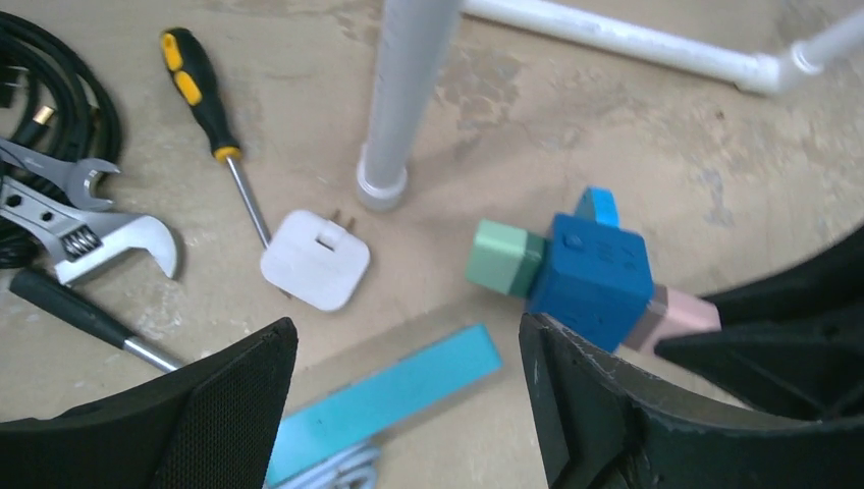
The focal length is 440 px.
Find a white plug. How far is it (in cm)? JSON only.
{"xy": [316, 255], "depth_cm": 30.1}
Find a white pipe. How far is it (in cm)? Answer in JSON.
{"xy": [421, 20], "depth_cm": 13.8}
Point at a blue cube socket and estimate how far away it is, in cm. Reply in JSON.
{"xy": [592, 290], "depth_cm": 24.0}
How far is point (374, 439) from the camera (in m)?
0.302
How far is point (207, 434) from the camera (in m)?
0.086
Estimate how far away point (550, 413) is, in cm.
11.3
